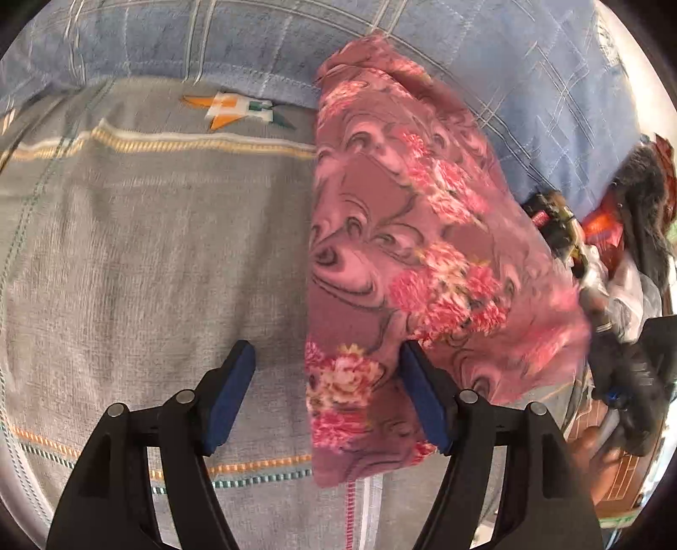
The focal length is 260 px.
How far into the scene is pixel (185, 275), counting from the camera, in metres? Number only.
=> 0.117
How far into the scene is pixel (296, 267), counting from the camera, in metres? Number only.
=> 0.147
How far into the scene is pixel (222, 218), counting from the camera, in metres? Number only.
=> 0.135
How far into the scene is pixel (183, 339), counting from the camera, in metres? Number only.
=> 0.108
